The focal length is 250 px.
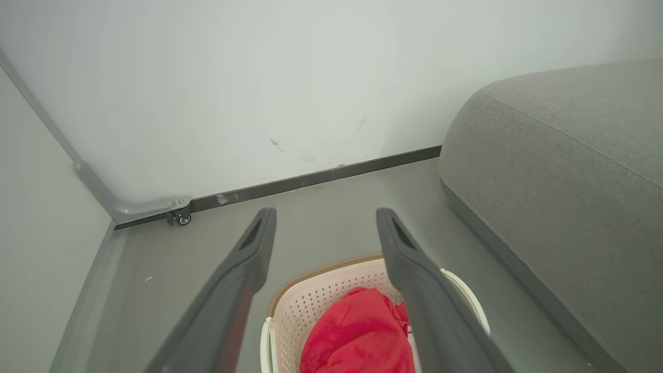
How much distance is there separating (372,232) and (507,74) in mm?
686

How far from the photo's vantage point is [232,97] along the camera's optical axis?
654 mm

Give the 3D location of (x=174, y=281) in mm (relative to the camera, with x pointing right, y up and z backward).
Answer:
(-397, -258, -632)

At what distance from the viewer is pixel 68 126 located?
23.12 inches

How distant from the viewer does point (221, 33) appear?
1.861 feet

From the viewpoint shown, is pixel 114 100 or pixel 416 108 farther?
pixel 416 108

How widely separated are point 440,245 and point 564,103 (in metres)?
0.396

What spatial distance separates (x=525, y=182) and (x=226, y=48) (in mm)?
676

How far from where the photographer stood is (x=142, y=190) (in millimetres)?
737

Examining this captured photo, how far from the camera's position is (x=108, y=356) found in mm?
504

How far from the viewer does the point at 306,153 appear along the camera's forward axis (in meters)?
0.814

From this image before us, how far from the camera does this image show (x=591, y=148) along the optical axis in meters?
0.352

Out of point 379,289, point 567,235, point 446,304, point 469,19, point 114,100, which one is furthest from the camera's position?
point 469,19

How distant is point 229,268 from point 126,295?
2.499 feet

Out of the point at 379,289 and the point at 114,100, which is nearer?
the point at 379,289

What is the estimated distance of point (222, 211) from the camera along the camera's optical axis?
812mm

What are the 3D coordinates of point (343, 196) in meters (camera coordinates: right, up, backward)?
(0.038, -0.053, -0.819)

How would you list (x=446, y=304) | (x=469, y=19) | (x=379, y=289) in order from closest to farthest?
(x=446, y=304) < (x=379, y=289) < (x=469, y=19)

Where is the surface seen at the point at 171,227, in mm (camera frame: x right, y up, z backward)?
(-491, -148, -772)

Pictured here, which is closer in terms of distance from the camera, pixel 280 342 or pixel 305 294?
pixel 280 342

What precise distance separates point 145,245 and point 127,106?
392mm

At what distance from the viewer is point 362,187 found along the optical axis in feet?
2.767

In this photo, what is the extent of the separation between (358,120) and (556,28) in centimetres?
67.6
